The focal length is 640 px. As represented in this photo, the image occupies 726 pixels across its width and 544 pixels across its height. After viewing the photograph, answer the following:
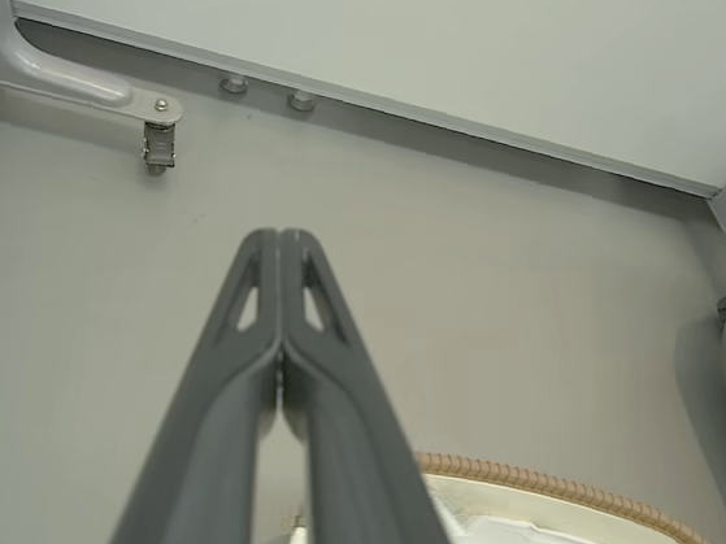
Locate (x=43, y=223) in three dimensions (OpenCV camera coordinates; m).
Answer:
(-0.313, -0.047, 0.589)

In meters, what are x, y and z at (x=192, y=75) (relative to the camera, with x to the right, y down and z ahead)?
(-0.221, -0.261, 0.803)

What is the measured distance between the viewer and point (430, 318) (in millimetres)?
687

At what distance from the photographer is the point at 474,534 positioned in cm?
44.5

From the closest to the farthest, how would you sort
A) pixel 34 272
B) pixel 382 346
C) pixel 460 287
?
pixel 34 272 < pixel 382 346 < pixel 460 287

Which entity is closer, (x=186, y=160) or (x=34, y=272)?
(x=34, y=272)

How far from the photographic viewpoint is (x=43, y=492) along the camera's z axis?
457 mm

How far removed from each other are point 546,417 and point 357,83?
419 millimetres

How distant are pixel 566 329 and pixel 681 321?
169 mm

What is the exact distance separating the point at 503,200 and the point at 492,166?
0.204 feet

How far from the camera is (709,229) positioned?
958 mm

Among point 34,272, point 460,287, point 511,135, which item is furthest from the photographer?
point 511,135

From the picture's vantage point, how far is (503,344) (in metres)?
0.699

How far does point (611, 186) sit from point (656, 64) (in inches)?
8.96

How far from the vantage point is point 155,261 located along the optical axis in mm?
609

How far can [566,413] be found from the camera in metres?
0.676

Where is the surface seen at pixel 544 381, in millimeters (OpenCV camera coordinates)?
(182, 108, 691)

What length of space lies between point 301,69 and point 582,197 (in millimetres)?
426

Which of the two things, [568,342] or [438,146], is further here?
[438,146]

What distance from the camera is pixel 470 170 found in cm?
86.7

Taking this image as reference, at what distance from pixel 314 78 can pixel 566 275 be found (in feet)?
1.247

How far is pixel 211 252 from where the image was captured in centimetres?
64.0
